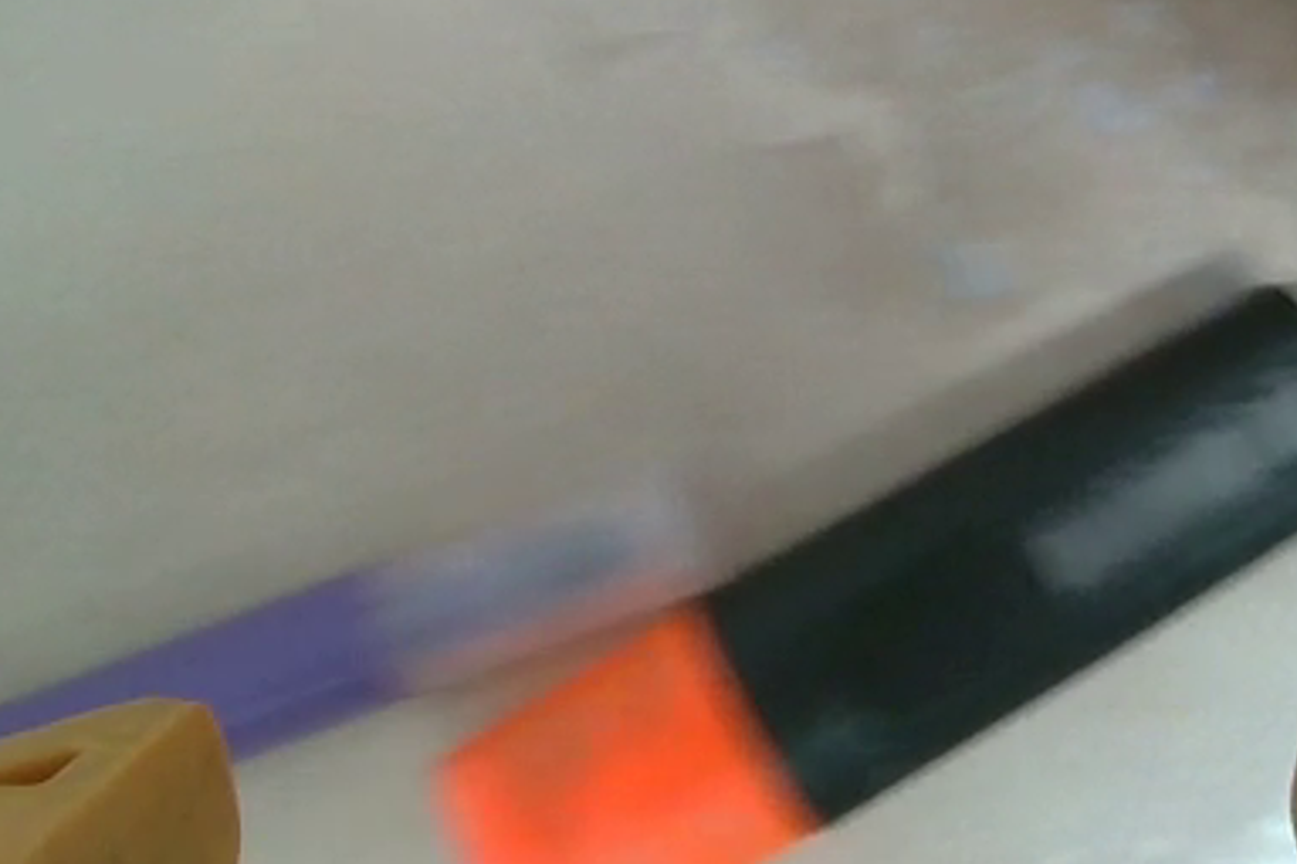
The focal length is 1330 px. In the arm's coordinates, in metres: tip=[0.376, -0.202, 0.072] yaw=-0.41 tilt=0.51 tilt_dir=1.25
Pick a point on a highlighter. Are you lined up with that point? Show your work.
Highlighter: pixel (929, 611)
Going straight down, the gripper lands at: (769, 625)
Offset right in the image ≈ 0.016 m
Offset up in the image ≈ 0.001 m
Image right, in the arm's axes = (cos(yaw), sin(yaw)) = (cos(-0.41), sin(-0.41)) = (0.917, -0.399)
Image up, in the arm's axes = (-sin(yaw), cos(yaw)) = (0.399, 0.917)
Move = offset right × image right + offset up × image up = 0.016 × (0.917, -0.399) + 0.001 × (0.399, 0.917) = (0.015, -0.005) m
Goal = tip + move = (0.376, -0.202) + (0.015, -0.005) = (0.391, -0.207) m
Length of the move = √(0.015² + (-0.005)²) = 0.016 m
Lined up (within 0.02 m)? 0.016 < 0.02, so yes
